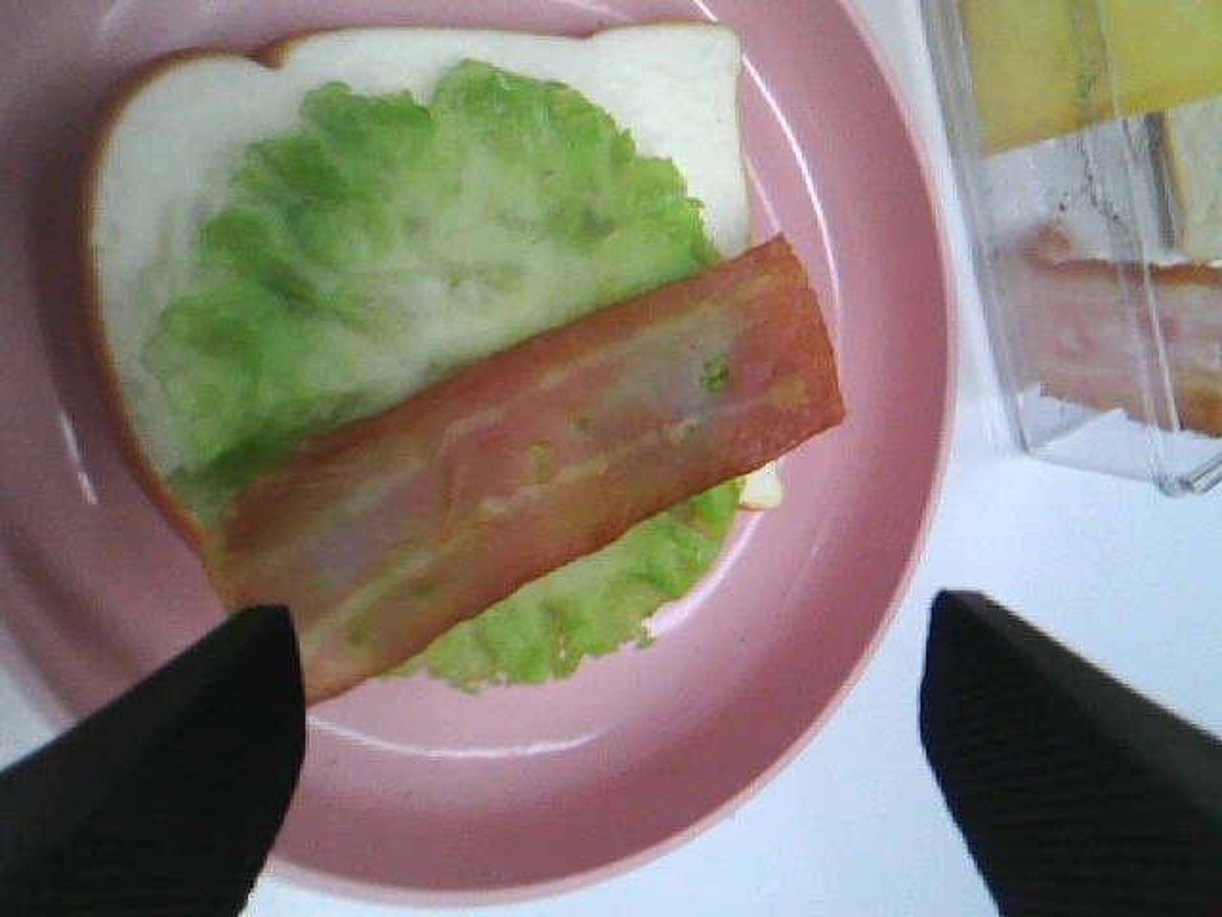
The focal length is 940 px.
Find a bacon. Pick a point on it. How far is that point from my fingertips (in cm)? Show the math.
Where the fingertips would meet: pixel (606, 664), depth ≈ 12.1 cm
Bacon: pixel (409, 516), depth ≈ 15.9 cm
Forward = object depth − fingertip depth = 15.9 − 12.1 = 3.8 cm
Right of the fingertips ≈ -3.3 cm
Down from the fingertips ≈ -1.5 cm
Straight-line distance = √(forward² + right² + down²) = √(3.8² + (-3.3)² + (-1.5)²) = 5.3 cm
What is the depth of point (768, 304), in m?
0.189
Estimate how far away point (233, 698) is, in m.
0.100
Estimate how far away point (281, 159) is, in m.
0.155
